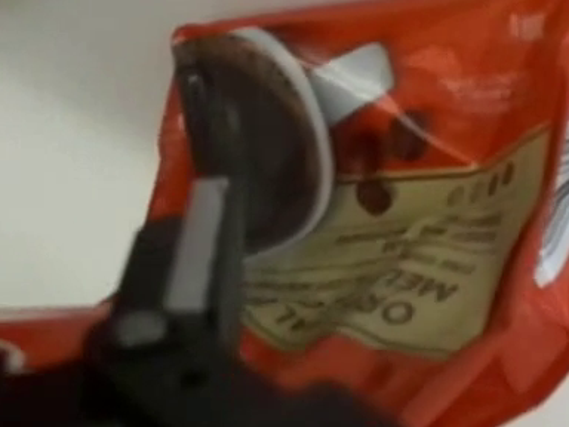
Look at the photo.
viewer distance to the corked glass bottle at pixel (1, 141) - not found
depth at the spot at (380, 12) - 23 centimeters
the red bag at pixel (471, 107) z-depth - 22 centimeters
